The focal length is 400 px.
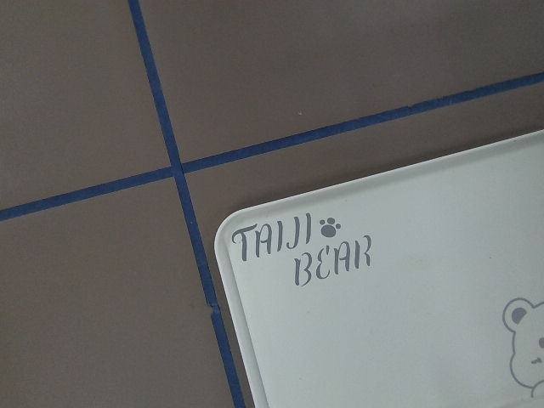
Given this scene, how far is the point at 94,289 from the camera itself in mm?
369

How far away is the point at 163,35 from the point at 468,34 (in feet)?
0.989

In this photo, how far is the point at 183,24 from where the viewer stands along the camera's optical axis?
0.378 metres

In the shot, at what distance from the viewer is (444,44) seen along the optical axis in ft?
1.290

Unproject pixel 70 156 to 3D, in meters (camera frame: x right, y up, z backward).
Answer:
(-0.189, 0.046, -0.370)

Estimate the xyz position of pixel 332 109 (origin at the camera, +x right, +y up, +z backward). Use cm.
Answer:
(5.9, 9.5, -38.5)

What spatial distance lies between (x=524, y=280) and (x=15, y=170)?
500 millimetres

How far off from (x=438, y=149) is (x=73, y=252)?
363 mm

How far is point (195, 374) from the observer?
1.219 ft

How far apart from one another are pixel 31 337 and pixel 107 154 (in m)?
0.183

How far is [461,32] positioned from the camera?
0.395 m

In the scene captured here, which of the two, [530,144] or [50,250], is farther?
[530,144]

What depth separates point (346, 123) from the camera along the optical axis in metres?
0.386

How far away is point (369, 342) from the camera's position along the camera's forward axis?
37.8 centimetres

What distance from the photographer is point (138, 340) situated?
370 millimetres

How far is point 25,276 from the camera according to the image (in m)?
0.365

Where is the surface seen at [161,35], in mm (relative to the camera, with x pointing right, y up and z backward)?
(-105, 163, -377)

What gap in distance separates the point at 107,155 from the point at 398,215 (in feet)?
0.929

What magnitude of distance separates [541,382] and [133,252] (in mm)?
418
